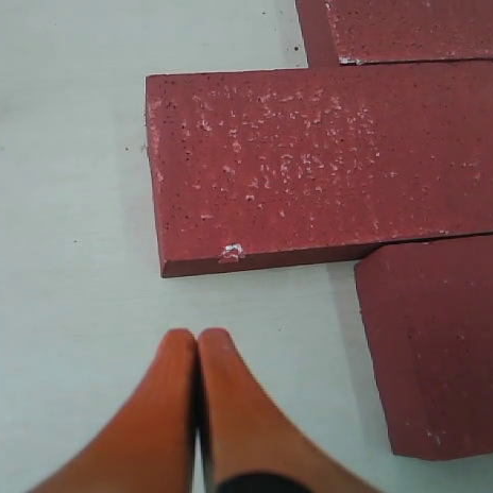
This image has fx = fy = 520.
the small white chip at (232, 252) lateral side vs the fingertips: right
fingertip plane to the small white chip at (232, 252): 173 mm
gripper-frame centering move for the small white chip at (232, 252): right by 22 mm, down by 44 mm
